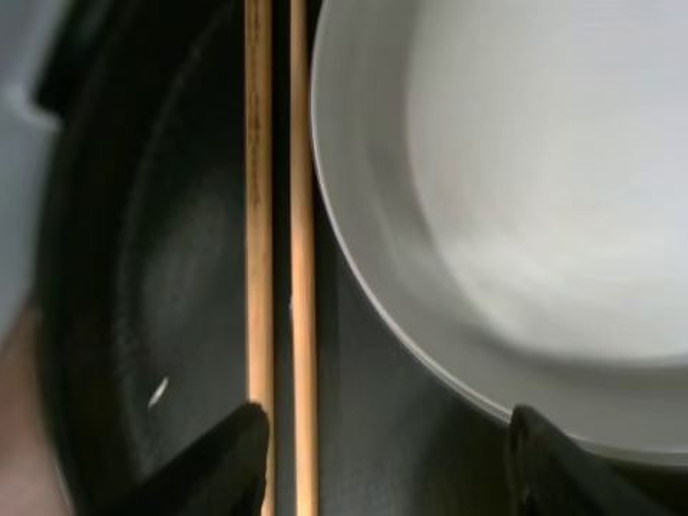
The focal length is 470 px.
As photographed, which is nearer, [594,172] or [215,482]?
[215,482]

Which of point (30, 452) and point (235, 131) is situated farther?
point (30, 452)

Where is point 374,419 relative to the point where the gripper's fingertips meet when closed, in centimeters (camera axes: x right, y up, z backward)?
(0.3, -2.0, -6.4)

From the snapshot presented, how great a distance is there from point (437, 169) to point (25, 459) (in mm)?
194

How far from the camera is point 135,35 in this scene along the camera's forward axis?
147 mm

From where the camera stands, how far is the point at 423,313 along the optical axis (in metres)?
0.146

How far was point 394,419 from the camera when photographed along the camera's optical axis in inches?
6.18

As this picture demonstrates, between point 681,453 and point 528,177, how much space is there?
93mm

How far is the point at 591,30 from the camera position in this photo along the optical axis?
13.1 cm

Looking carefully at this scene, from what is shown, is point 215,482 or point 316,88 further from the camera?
point 316,88

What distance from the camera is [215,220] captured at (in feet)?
0.533

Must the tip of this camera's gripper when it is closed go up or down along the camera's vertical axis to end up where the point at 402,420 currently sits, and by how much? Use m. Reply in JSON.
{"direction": "down", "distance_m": 0.020}

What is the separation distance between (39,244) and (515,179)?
0.512ft

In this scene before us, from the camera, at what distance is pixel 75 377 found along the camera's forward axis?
0.167m

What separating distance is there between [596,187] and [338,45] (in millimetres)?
88

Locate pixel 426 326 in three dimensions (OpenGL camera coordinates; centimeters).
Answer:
(2.6, -2.1, -14.4)

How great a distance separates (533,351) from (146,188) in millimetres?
141

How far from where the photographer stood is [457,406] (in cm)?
15.2

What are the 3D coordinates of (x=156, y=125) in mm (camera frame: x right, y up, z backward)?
(-62, 44, -161)

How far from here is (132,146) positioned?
6.29 inches

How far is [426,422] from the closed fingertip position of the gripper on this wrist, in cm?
6.7

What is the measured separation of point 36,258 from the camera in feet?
0.538

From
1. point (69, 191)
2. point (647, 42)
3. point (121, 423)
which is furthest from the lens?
point (121, 423)

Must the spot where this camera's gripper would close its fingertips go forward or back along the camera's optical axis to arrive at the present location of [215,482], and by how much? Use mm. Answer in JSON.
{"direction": "back", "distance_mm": 24}

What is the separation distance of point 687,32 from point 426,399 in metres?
0.137

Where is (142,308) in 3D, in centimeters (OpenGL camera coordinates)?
(-7.1, -1.8, -17.2)

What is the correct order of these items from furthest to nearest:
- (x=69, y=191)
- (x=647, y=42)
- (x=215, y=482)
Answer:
(x=69, y=191) → (x=647, y=42) → (x=215, y=482)
